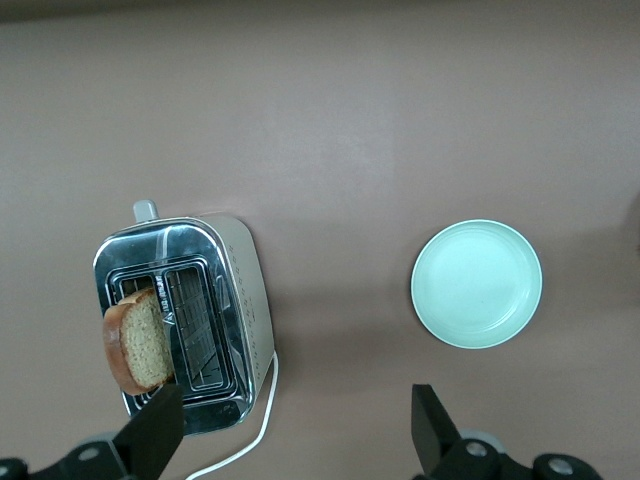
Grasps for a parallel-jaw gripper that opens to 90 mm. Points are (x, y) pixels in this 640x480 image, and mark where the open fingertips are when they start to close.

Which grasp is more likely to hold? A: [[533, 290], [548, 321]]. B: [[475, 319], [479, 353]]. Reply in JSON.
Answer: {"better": "B", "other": "finger_hits_object"}

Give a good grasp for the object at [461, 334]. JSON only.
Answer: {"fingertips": [[493, 313], [509, 342]]}

